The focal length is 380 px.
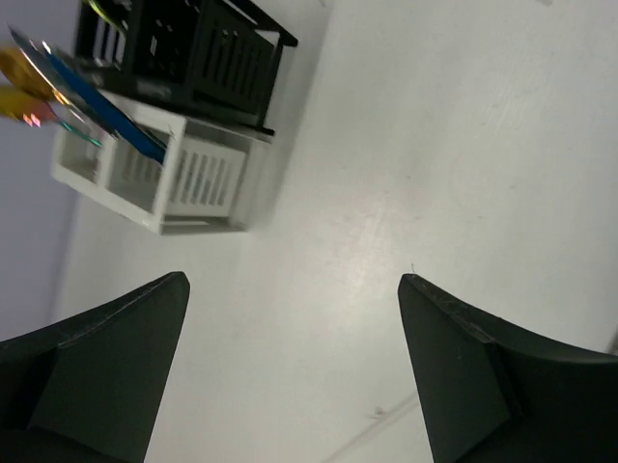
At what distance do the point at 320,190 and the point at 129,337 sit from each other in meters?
0.318

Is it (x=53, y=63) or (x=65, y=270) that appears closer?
(x=53, y=63)

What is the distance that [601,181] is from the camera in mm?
284

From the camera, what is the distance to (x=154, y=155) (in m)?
0.372

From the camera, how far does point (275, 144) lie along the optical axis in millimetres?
432

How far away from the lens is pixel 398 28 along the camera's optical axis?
0.358 meters

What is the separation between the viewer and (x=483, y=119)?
0.323 m

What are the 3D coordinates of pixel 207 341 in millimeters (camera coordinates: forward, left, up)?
(494, 129, -137)

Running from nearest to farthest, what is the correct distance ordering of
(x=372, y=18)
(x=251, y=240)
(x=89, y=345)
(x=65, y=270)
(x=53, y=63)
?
(x=89, y=345), (x=53, y=63), (x=372, y=18), (x=251, y=240), (x=65, y=270)

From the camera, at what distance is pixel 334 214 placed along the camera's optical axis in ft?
1.303

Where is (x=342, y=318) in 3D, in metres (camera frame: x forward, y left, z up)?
(0.396, -0.039, -0.085)

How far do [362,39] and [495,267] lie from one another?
0.254m

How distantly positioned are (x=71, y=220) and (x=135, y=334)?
2.054ft

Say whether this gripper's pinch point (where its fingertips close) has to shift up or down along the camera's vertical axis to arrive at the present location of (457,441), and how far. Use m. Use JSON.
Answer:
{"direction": "down", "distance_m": 0.034}

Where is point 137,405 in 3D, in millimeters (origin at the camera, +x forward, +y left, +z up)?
(107, 48, -48)

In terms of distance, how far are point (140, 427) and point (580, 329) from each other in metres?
0.323

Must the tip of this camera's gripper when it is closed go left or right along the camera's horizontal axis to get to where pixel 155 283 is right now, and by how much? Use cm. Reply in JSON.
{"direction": "left", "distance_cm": 4.5}

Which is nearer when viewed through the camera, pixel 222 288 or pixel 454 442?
pixel 454 442

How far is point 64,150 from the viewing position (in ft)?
1.355

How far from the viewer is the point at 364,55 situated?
0.375 meters

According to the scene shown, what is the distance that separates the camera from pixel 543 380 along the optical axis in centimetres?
5.9

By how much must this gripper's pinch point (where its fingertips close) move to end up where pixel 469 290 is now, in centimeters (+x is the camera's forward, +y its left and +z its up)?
(18.3, -15.1, -3.1)

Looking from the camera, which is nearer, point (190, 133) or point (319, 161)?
point (190, 133)

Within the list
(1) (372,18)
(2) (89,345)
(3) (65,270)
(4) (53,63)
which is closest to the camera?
(2) (89,345)

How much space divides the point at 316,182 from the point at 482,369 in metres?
0.340

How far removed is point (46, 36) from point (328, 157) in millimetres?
440

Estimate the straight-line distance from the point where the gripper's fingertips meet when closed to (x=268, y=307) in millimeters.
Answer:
303
